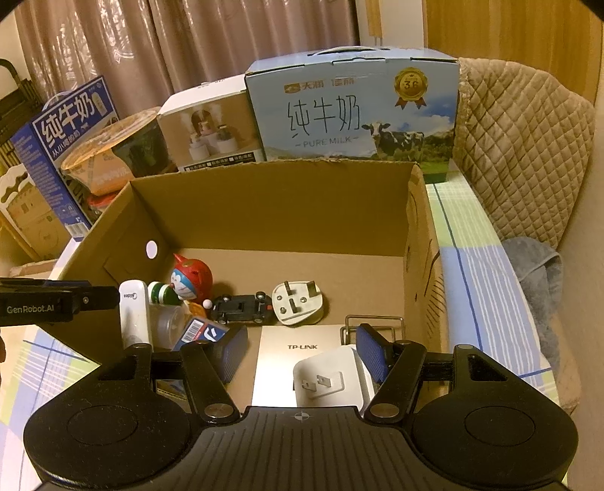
lens-to-surface at (165,210) distance (cm) ... 32.8
the surface at (153,329)-the surface at (448,236) closer to camera ... surface at (153,329)
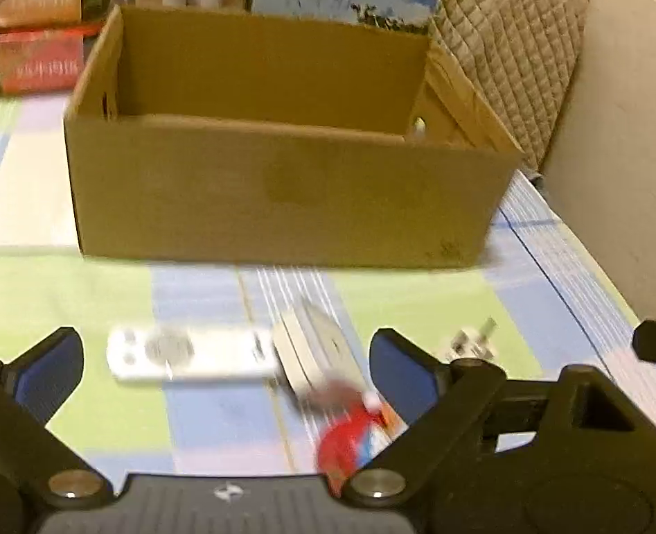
lens-to-surface at (494,186) distance (cm) ... 39.1
the surface at (548,6)-the surface at (52,449) closer to camera ... surface at (52,449)
